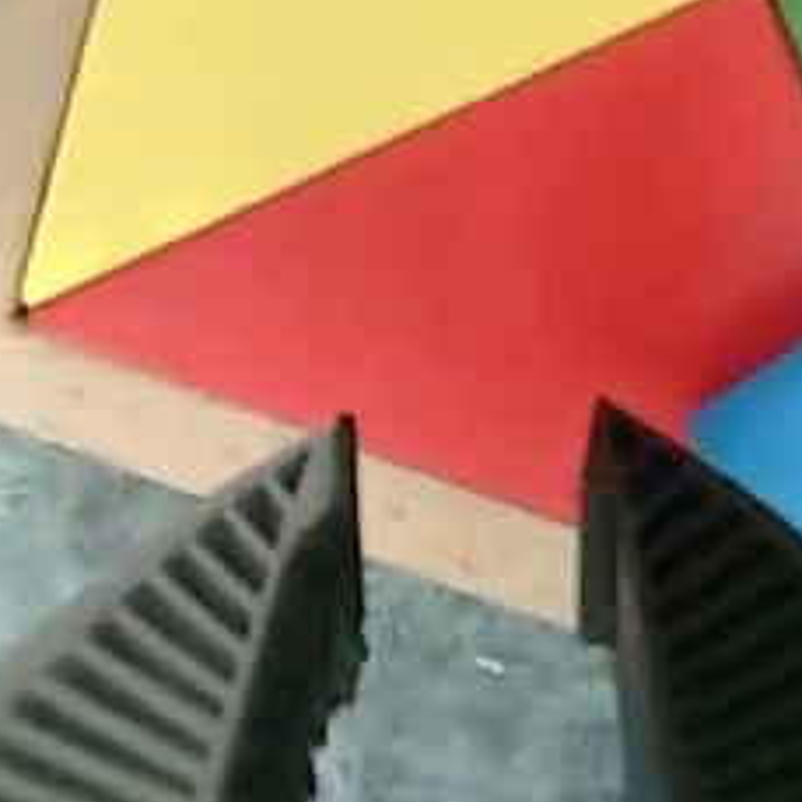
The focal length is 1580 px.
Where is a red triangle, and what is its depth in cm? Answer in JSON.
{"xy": [628, 225], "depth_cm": 13.0}
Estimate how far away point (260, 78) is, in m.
0.129
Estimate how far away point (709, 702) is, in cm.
9.3
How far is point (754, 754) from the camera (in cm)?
8.9
